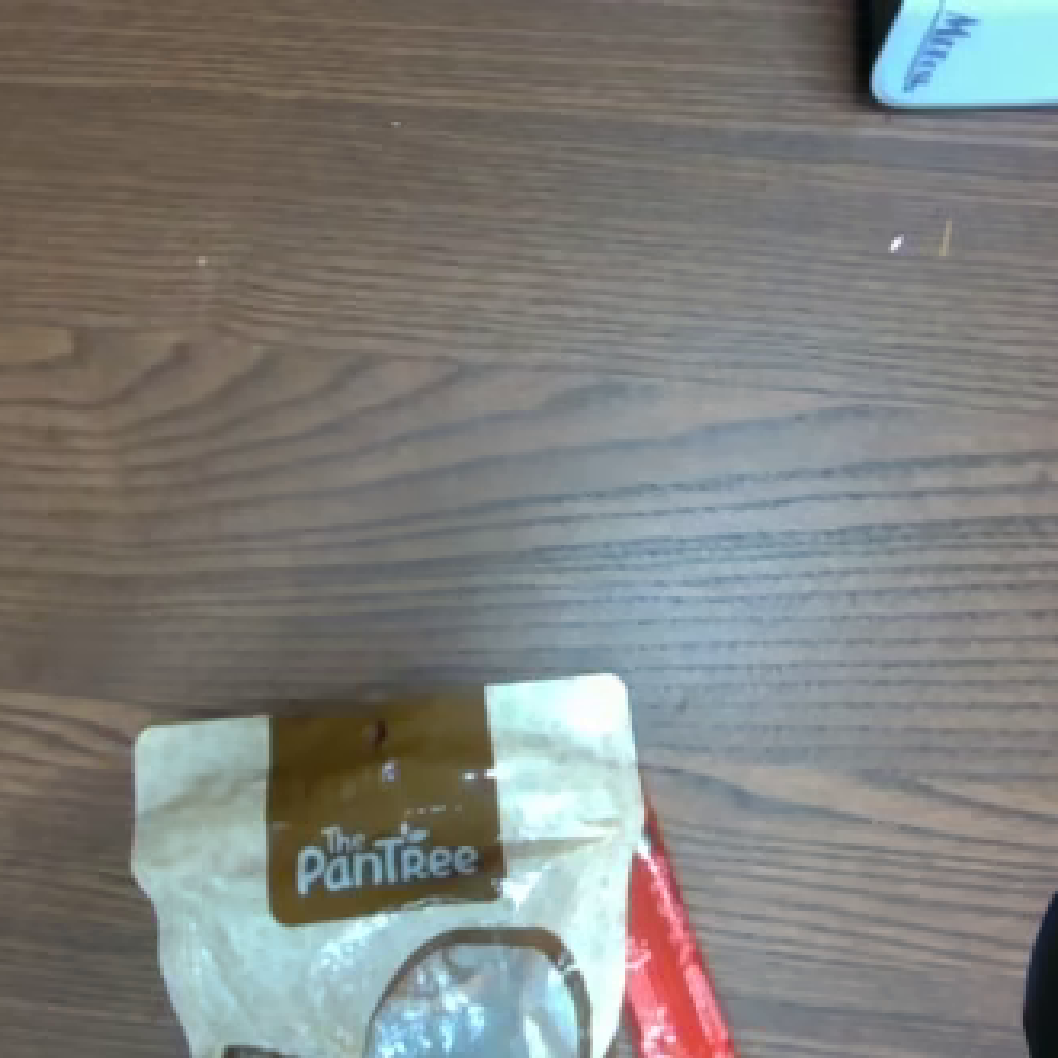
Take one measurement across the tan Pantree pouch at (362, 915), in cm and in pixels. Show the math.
Real size ≈ 14.2 cm
Endpoints: (158, 915), (623, 915)
Size in pixels = 623 - 158 = 465 px
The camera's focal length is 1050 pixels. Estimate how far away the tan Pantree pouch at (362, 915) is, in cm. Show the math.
Distance from the camera = focal length * real size / size in pixels = 1050 * 14.2 / 465 = 32.1 cm
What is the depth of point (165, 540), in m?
0.344
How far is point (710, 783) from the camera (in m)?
0.331
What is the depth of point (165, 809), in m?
0.322
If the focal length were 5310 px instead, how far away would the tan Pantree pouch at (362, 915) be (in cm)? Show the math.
Distance from the camera = focal length * real size / size in pixels = 5310 * 14.2 / 465 = 162.2 cm
